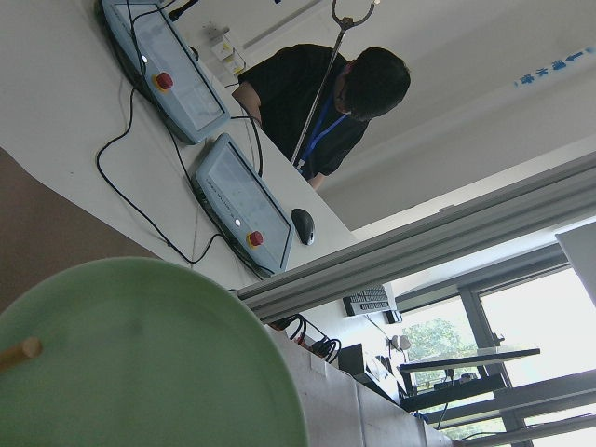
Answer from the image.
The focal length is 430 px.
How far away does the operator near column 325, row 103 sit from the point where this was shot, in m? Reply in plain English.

The operator near column 325, row 103 lies at roughly 1.476 m from the camera.

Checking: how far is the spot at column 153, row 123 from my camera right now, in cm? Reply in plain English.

Relative to the camera, the spot at column 153, row 123 sits at a depth of 78.9 cm.

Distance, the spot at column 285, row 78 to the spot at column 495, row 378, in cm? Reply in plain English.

A straight line from the spot at column 285, row 78 to the spot at column 495, row 378 would be 110.0 cm long.

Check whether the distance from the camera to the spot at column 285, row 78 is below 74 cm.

no

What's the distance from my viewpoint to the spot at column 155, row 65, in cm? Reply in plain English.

The camera sees the spot at column 155, row 65 at a depth of 81.9 cm.

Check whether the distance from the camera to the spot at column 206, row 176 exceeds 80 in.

no

